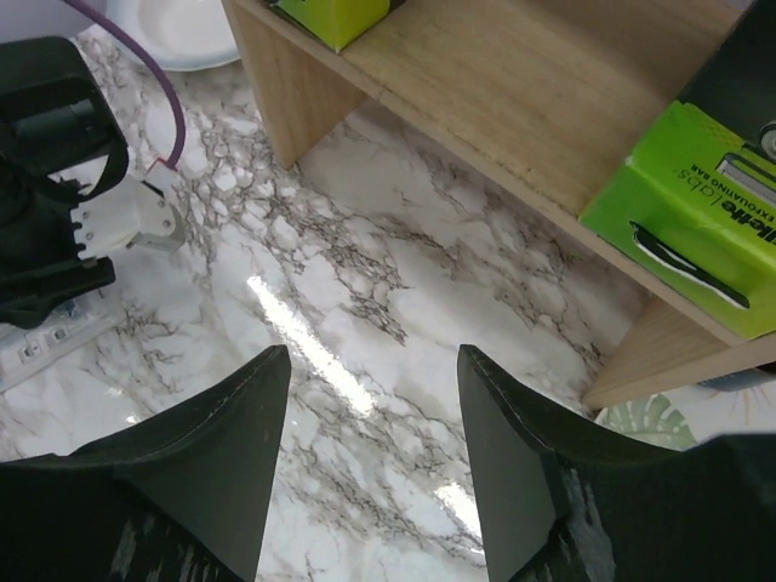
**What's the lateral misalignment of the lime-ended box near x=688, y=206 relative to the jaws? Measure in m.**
0.13 to the right

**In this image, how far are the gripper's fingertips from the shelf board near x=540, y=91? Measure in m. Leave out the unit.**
0.21

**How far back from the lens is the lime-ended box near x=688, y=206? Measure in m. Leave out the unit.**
0.19

